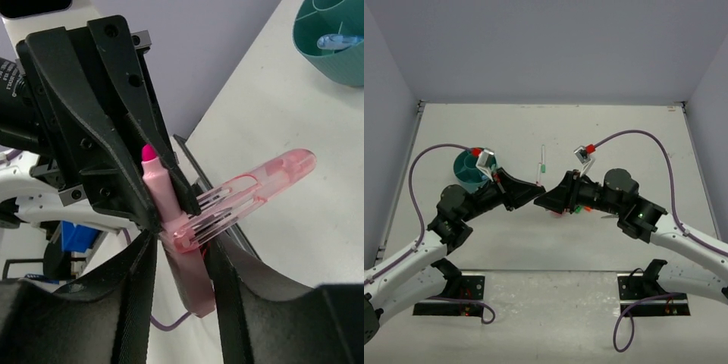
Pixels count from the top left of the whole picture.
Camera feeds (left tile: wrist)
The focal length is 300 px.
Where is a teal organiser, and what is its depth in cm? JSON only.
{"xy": [362, 53], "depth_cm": 32.2}
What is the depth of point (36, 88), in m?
0.157
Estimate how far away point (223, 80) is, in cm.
70.8
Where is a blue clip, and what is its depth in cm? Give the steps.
Pixel: (339, 42)
Edge pixels: (317, 42), (359, 42)
Apparent size = 359 - 317 = 42 px
Actual size: about 4.5 cm
Depth = focal length * actual size / apparent size = 300 * 4.5 / 42 = 32.1 cm
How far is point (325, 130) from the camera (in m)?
0.422
